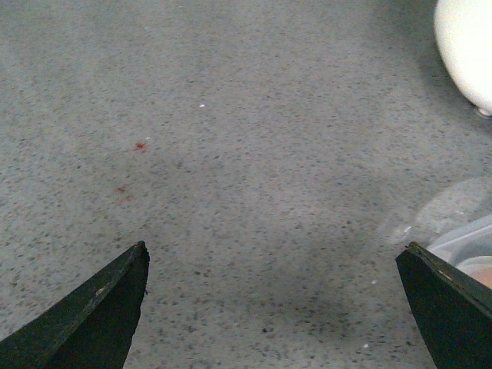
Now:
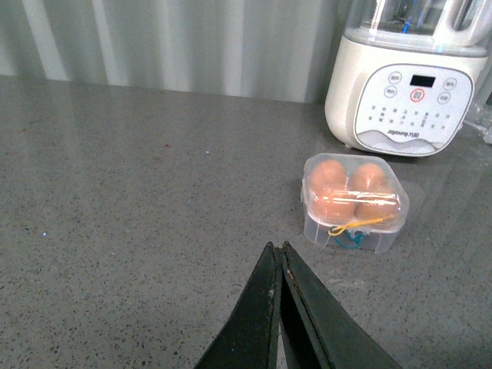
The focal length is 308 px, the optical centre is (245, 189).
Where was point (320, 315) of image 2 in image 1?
on the gripper
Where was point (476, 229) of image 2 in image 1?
out of view
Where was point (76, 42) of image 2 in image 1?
out of view
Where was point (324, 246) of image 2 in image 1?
out of view
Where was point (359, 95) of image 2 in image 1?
out of view
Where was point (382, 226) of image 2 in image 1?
out of view
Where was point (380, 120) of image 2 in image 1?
out of view
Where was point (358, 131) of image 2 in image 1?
out of view
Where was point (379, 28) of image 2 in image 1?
out of view
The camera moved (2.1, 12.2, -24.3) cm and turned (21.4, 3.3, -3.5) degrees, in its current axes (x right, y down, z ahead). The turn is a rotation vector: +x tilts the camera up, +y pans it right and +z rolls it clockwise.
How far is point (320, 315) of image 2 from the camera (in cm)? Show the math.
In image 1: it moves with the camera, so can't triangulate
Depth ≈ 6.7 cm
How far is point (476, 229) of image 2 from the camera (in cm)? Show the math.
In image 1: out of view, so can't triangulate
Depth ≈ 36.6 cm
